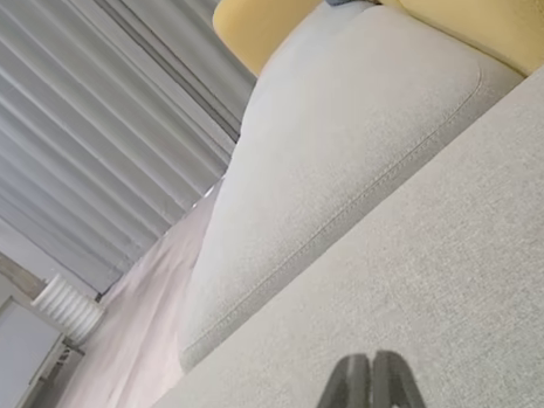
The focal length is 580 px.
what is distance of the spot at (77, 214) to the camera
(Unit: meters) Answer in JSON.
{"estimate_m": 4.27}
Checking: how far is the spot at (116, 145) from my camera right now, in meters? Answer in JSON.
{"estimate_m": 4.09}
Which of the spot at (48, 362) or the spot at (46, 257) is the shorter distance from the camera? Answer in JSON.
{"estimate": "spot at (48, 362)"}
